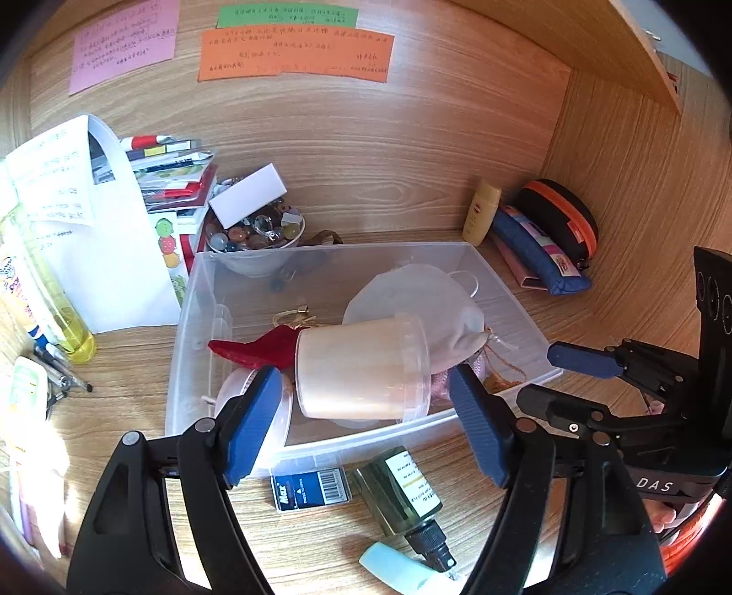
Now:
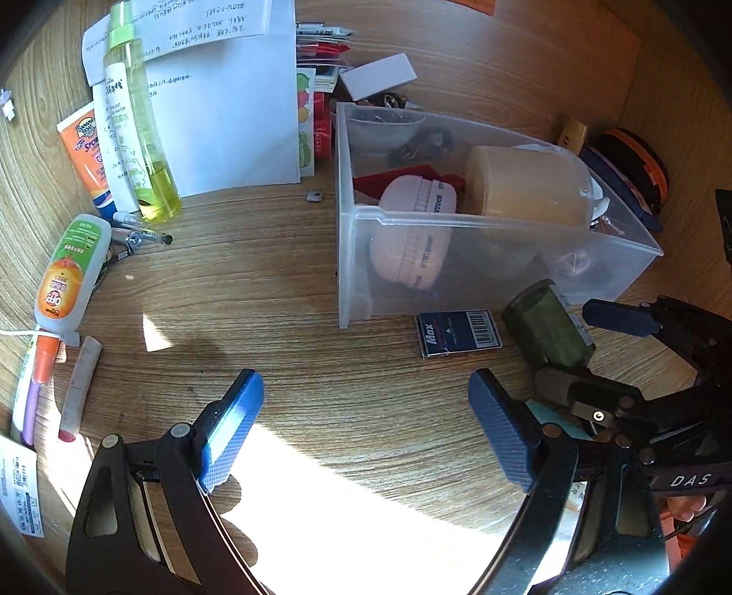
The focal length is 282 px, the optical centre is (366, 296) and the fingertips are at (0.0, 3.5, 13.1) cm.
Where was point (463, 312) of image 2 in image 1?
[314, 472]
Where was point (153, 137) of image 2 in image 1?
[56, 286]
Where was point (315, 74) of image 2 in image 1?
[177, 217]
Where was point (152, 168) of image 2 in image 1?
[63, 321]
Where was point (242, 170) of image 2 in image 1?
[137, 313]
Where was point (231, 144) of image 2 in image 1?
[121, 293]
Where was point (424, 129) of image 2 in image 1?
[299, 251]
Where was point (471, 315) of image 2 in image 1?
[322, 474]
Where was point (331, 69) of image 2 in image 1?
[191, 210]
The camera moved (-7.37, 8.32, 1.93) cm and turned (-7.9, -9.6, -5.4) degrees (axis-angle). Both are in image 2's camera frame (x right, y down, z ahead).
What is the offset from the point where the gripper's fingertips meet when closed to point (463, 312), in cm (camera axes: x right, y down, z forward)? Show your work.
Match in image 1: (314, 472)
Lens distortion: too large to triangulate
Depth by eye: about 16.1 cm
Right of the camera: about 5.7 cm
Down from the camera: about 1.0 cm
From the fingertips = (right, down, depth) - fingertips = (5.7, 1.0, 16.1) - (0.0, 3.5, 13.1) = (5.7, -2.5, 3.0) cm
Is that point where the fingertips would close? no
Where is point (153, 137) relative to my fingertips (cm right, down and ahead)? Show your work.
Match in image 1: (56, 286)
Lens distortion: too large to triangulate
Depth by eye: about 15.4 cm
Right of the camera: about -17.7 cm
Down from the camera: about -13.2 cm
From the fingertips = (right, down, depth) - fingertips = (-17.7, -13.2, 15.4) - (0.0, 3.5, 13.1) = (-17.7, -16.7, 2.3) cm
Is that point where the fingertips would close? no
